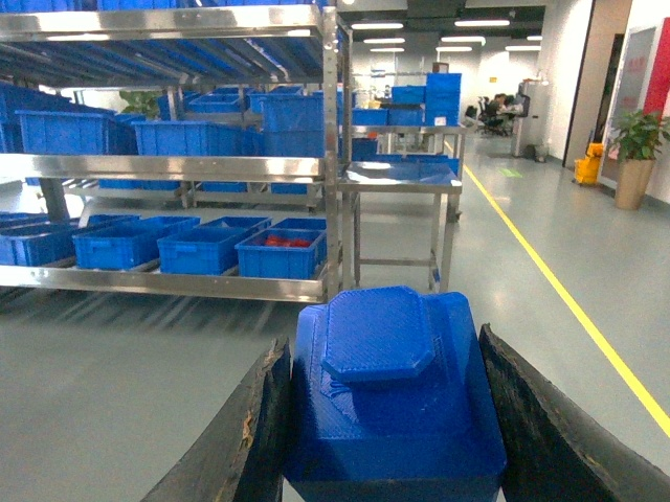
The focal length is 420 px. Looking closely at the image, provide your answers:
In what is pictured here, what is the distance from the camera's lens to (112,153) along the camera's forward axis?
1.833 m

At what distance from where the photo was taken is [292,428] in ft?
0.260

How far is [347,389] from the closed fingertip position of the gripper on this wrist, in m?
0.020

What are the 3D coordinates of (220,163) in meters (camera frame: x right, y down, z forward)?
(-0.507, -0.398, 1.725)

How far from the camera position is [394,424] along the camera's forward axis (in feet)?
0.254

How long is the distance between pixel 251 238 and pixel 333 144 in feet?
2.090

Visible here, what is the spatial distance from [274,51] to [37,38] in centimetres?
95.1

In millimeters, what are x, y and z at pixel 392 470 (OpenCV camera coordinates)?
(8, 38, 76)

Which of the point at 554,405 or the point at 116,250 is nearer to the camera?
the point at 554,405

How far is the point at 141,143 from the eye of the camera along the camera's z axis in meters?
1.806

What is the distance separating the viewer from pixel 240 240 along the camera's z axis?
2146mm

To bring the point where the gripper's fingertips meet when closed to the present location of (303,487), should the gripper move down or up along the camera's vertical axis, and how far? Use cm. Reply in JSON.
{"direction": "down", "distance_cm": 2.0}

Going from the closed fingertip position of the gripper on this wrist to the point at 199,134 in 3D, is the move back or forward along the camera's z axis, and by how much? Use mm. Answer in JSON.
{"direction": "forward", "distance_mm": 1655}

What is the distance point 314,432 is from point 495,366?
36 mm

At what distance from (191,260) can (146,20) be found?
3.226 ft

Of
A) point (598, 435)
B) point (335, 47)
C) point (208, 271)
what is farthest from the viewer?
point (208, 271)

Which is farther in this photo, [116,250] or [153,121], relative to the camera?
[116,250]

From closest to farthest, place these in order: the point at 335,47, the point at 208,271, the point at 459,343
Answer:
the point at 459,343
the point at 335,47
the point at 208,271

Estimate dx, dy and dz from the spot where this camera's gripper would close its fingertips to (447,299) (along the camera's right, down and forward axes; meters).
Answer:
(0.016, -0.013, 0.000)

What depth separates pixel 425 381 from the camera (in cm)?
8.2

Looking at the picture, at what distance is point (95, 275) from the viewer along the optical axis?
1.986 metres

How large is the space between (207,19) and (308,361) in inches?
71.30

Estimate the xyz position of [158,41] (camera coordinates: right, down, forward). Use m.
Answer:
(-0.782, -0.926, 1.772)

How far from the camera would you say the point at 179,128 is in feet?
5.777

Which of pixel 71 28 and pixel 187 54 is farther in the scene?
pixel 187 54

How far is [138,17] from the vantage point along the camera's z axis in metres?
1.593

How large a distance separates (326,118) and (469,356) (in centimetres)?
174.3
